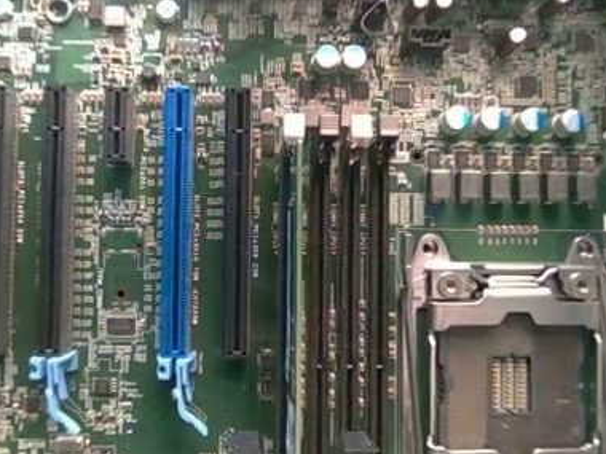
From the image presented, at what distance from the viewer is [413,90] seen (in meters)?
0.227

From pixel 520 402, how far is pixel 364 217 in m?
0.085

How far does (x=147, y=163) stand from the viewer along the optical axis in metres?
0.218

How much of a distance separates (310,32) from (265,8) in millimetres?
18

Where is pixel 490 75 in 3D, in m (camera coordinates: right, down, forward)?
(0.068, -0.055, 0.230)

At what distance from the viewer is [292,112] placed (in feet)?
0.731

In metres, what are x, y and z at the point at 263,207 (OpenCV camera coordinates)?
(-0.014, -0.007, 0.221)

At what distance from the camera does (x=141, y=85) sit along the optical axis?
218 mm

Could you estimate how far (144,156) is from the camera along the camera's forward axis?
21.8 centimetres

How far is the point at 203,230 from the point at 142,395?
6.1 cm

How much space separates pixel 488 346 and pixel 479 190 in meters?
0.055

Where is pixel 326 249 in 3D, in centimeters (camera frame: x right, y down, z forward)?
(0.8, 0.8, 22.1)

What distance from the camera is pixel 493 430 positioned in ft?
0.733

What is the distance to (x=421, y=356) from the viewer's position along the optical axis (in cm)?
22.3

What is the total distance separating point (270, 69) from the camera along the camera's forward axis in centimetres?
22.3

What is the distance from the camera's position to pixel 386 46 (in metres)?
0.227

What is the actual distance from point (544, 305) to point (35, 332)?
0.577 ft

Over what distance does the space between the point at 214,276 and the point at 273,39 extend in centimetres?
8.7

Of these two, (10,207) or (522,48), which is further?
(522,48)
